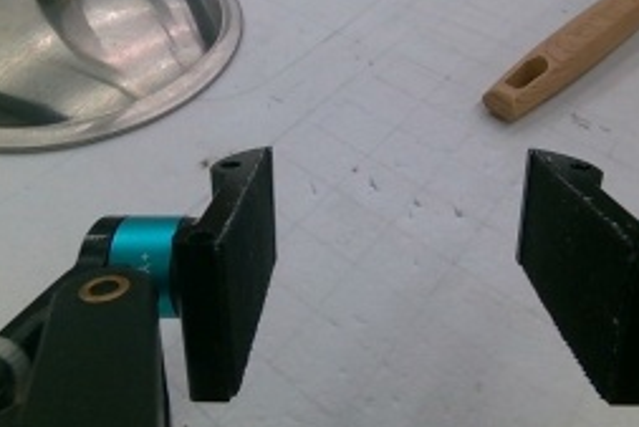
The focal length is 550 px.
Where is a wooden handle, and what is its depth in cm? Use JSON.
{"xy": [599, 29], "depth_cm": 23.3}
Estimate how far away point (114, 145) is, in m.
0.199
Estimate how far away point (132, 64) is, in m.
0.224
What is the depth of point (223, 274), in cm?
7.0
